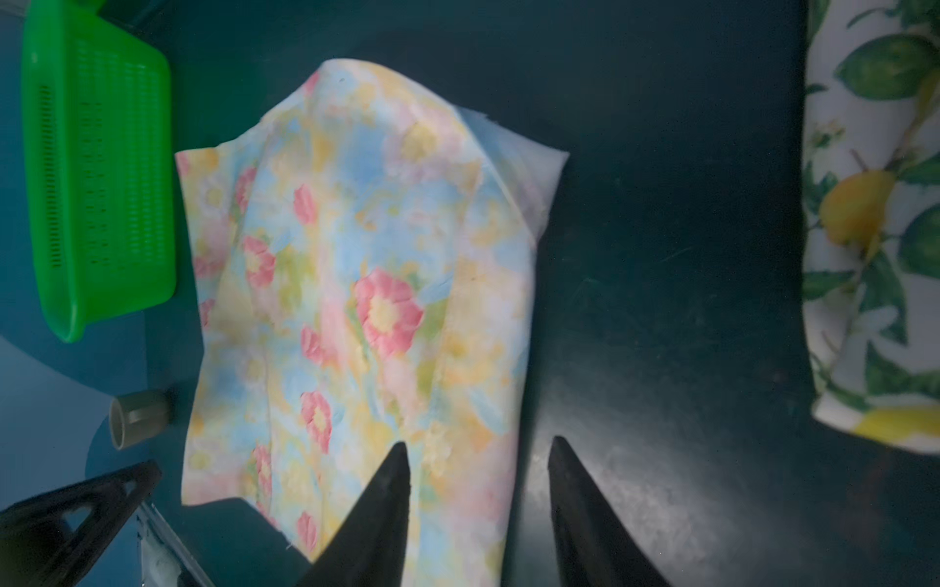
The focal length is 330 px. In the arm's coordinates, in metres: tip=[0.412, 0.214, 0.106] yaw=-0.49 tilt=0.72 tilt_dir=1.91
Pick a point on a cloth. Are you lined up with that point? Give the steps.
Cloth: pixel (367, 216)
Where the gripper would land if lowered vertically: (562, 376)
Error right in the picture ≈ -0.107 m
Error up in the picture ≈ 0.082 m
Picture right, in the arm's axes = (cos(yaw), sin(yaw)) = (cos(-0.49), sin(-0.49)) = (0.882, -0.471)
Picture up, in the arm's axes = (-sin(yaw), cos(yaw)) = (0.471, 0.882)
Move = error right * picture right + error up * picture up = -0.107 * (0.882, -0.471) + 0.082 * (0.471, 0.882) = (-0.056, 0.123) m
Goal = tip + move = (0.412, 0.214) + (-0.056, 0.123) = (0.356, 0.337) m
Length of the move = sqrt((-0.056)^2 + 0.123^2) = 0.135 m
Lined up (within 0.02 m)? 0.135 >= 0.02, so no
